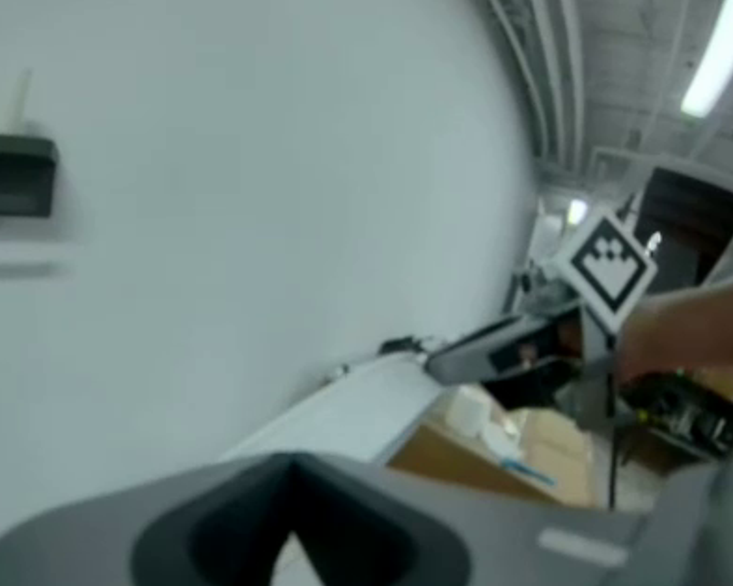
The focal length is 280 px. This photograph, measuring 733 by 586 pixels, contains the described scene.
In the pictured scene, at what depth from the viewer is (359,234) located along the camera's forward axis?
32.05 inches

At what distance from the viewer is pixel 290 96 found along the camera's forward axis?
1.684 feet

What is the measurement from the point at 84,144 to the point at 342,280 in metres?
0.671

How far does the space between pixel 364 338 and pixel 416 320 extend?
41.6 centimetres

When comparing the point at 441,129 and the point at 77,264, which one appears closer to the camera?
the point at 77,264

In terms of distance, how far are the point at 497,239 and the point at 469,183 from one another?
38.10 inches

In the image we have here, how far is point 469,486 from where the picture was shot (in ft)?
2.012

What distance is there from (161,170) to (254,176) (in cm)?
18.3

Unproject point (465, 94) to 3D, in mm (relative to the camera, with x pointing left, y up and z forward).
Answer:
(-511, 934, 1228)

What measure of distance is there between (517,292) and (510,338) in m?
3.684

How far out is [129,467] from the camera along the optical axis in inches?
15.33

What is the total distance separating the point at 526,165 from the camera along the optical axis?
285.0cm

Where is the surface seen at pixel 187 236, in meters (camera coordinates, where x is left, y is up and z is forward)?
(0.305, 0.107, 0.420)

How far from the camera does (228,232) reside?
0.485 meters

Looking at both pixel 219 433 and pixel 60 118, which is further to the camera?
pixel 219 433

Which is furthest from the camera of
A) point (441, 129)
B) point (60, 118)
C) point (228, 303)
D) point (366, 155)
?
point (441, 129)

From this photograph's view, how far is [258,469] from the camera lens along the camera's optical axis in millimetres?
82

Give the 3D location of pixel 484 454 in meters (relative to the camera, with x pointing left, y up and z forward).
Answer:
(-0.302, -0.378, 0.627)

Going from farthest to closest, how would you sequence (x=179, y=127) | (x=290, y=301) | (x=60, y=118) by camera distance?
1. (x=290, y=301)
2. (x=179, y=127)
3. (x=60, y=118)

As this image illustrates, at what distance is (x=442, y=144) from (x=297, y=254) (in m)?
0.859

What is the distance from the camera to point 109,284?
12.71 inches

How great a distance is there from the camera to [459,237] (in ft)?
4.990

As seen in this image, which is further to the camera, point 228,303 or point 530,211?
point 530,211
